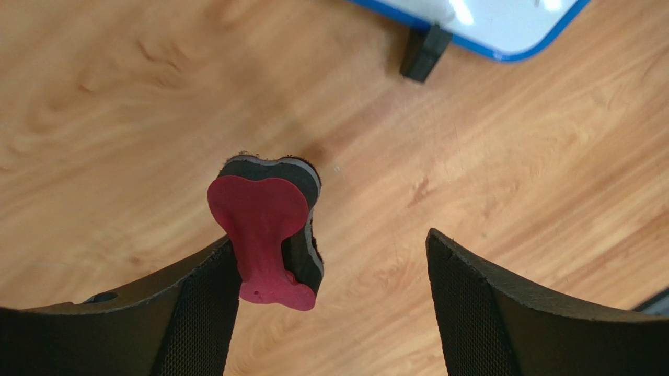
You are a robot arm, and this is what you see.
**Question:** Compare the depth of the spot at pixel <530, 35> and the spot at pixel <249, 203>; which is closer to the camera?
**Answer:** The spot at pixel <249, 203>.

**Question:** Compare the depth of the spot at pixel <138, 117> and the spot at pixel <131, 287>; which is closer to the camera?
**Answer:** The spot at pixel <131, 287>.

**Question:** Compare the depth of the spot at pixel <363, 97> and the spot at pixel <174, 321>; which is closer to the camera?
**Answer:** The spot at pixel <174, 321>.

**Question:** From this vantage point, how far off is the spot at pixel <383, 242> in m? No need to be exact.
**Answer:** 0.24 m.

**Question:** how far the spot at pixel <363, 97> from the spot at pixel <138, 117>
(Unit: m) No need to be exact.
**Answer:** 0.13 m.

